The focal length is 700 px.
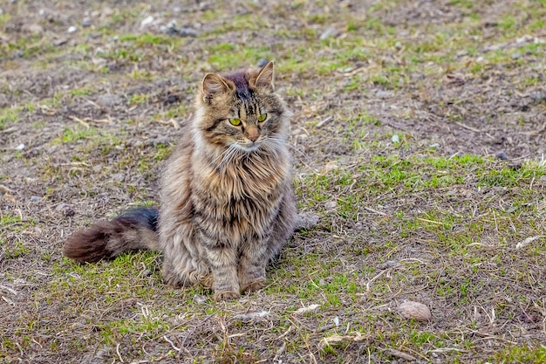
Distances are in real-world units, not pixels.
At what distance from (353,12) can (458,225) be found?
5.45 metres

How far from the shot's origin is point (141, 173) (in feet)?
21.3

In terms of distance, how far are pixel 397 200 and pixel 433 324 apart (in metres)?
1.60

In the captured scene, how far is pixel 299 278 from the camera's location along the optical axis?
5.00m

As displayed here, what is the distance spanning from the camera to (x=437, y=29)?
9.14 meters

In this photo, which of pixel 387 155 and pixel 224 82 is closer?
pixel 224 82

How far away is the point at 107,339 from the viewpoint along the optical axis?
4.35m

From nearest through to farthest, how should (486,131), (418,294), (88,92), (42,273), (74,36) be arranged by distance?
(418,294), (42,273), (486,131), (88,92), (74,36)

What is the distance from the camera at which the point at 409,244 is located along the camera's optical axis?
507 cm

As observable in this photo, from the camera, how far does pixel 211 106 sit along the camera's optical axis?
4.80 meters

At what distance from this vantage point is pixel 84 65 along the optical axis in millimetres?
8570

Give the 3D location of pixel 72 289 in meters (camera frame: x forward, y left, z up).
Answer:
(4.99, 1.43, -0.77)

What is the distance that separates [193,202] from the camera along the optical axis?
493 centimetres

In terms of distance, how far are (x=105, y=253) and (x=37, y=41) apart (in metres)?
5.05

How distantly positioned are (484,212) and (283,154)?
159cm

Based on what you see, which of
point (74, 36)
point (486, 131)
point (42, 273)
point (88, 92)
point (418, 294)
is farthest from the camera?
point (74, 36)

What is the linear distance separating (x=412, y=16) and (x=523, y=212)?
508 centimetres

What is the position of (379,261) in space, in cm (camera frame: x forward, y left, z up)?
(495, -76, -56)

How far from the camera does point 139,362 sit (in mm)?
4117

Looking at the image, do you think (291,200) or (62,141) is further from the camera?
(62,141)

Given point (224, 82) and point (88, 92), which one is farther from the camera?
point (88, 92)

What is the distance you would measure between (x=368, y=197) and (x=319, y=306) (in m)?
1.55

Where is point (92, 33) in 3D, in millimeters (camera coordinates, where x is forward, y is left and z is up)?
(9492, 2451, 2018)
